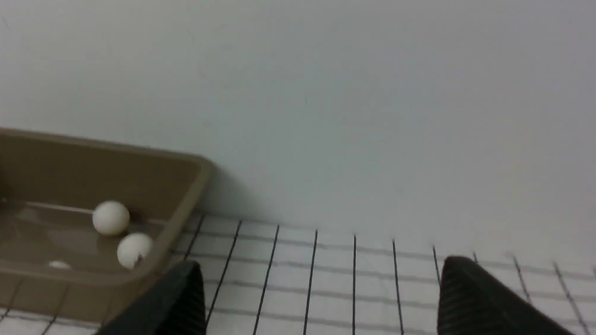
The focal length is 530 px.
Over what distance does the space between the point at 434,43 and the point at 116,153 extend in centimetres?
31.9

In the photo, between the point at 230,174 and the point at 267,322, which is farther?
the point at 230,174

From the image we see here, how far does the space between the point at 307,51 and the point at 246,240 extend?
0.681ft

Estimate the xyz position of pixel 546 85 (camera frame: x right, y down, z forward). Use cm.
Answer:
(20.9, -6.9, 44.9)

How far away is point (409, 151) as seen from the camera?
19.80 inches

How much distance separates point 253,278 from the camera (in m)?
0.51

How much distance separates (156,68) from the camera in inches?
19.74

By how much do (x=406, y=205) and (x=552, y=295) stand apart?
0.16 m

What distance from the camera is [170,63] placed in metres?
0.50

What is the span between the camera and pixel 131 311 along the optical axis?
9.3 centimetres

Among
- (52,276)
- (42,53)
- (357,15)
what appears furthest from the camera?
(42,53)

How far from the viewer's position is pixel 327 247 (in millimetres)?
553

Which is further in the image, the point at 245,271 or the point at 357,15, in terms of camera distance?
the point at 245,271

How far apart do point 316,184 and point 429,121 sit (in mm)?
130

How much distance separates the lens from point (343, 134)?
505 mm

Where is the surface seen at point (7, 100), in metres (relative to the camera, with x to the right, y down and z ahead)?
(-0.294, -0.068, 0.550)

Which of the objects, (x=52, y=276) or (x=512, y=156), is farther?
(x=512, y=156)

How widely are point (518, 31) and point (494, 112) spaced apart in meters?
0.07

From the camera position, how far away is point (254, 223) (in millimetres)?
579

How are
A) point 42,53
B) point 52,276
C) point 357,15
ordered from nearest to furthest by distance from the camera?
point 52,276, point 357,15, point 42,53

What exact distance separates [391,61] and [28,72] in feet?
1.15

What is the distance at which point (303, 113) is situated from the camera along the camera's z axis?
1.638ft

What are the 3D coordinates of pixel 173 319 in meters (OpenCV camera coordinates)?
(-0.021, 0.026, 0.093)
